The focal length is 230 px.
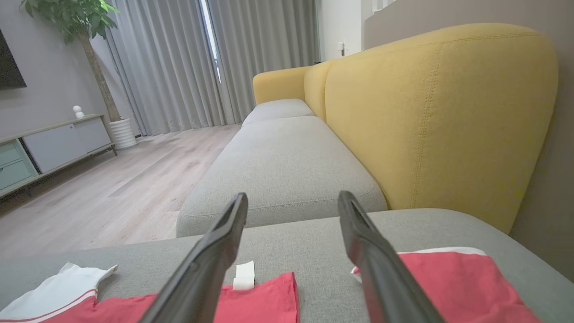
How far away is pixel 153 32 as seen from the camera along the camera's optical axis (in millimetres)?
3216

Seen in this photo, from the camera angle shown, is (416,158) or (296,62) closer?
(416,158)

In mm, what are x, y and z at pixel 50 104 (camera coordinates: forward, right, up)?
(2269, -2423, 591)

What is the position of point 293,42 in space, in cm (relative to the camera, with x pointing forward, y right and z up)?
(330.4, 9.1, 167.1)

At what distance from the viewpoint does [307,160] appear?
0.721m

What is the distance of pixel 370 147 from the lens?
694 millimetres

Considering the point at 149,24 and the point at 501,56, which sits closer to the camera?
the point at 501,56

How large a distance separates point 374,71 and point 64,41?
3499mm

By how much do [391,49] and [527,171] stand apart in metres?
0.434

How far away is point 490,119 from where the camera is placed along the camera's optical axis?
0.425 metres

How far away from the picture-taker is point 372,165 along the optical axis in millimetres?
680

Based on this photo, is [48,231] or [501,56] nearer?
[501,56]

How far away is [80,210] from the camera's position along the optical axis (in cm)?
141.0

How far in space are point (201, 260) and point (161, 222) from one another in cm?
129.3

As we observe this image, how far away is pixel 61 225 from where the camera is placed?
1.254 m

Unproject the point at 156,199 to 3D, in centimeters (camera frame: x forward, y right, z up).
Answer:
(142.8, -83.7, -24.4)

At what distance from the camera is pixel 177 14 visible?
315.9 centimetres

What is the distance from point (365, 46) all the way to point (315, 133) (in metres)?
0.906

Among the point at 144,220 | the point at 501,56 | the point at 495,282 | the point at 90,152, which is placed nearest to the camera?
the point at 495,282

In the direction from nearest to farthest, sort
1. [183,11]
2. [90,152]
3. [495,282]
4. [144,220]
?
[495,282]
[144,220]
[90,152]
[183,11]

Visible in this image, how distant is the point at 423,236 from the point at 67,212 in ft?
6.507

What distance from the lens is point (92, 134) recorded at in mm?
2364

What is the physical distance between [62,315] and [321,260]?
0.338 metres
